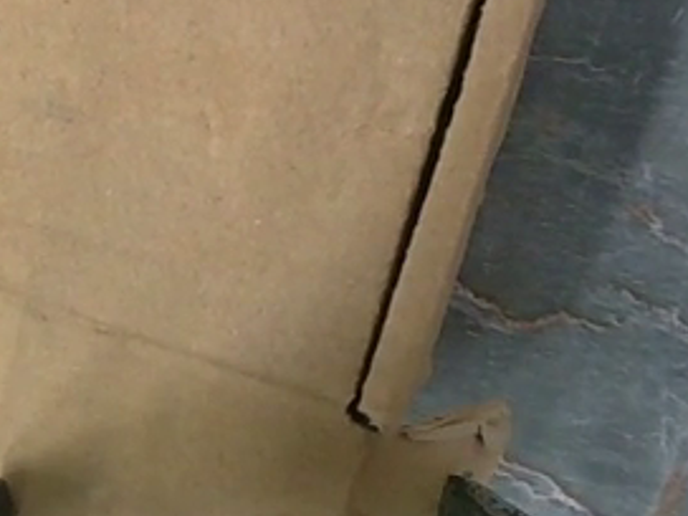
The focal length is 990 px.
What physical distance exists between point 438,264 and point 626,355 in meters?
0.062

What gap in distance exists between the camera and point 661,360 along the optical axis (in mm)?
169

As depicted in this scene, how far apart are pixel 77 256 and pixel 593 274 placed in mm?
86

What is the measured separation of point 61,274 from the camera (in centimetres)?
13.3

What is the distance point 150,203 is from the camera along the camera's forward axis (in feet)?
0.424

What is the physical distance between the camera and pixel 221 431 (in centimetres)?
13.1

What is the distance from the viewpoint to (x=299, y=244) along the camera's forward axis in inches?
4.94

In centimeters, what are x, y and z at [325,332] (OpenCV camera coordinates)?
(-0.3, 1.0, 12.6)

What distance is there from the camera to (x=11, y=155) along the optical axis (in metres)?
0.132

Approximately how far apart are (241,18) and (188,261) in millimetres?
31

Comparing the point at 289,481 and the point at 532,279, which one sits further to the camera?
the point at 532,279

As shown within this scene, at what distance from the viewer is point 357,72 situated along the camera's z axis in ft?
0.402

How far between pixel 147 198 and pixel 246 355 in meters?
0.024

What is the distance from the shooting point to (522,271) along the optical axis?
0.172 m

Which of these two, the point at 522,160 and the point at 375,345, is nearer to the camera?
the point at 375,345

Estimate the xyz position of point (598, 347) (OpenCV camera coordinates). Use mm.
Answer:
(42, 16, 171)

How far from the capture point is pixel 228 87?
126 mm

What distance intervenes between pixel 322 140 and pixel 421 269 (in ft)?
0.065

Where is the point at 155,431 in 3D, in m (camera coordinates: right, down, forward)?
(-0.026, 0.024, 0.133)

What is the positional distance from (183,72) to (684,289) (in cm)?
9.0
